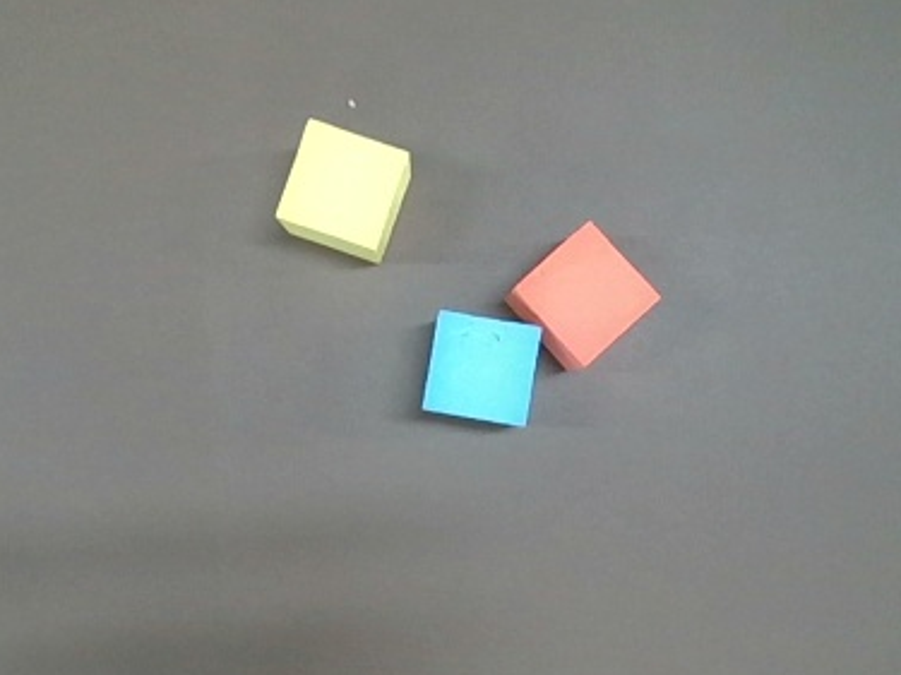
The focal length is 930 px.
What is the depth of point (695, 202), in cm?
58.8
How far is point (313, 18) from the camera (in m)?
0.593
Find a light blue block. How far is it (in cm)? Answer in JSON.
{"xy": [481, 375], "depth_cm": 53.9}
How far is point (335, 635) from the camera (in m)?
0.608
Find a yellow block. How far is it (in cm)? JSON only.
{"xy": [347, 183], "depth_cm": 53.6}
